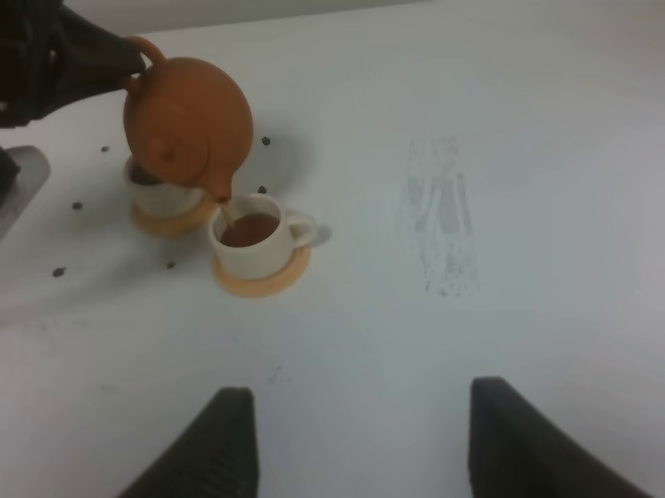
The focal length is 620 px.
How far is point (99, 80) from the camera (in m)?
0.36
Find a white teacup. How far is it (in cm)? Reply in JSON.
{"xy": [251, 237], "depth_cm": 45.4}
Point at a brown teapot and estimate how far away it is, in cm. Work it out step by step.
Pixel: (189, 116)
Endpoints: (126, 97), (250, 147)
Apparent span = sqrt((250 - 126)**2 + (147 - 97)**2) = 134 px
Physical span ~ 7.7 cm
Distance = focal length * physical span / apparent span = 620 * 7.7 / 134 = 35.6 cm
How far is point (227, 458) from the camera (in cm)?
9.6
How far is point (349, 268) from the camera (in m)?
0.45
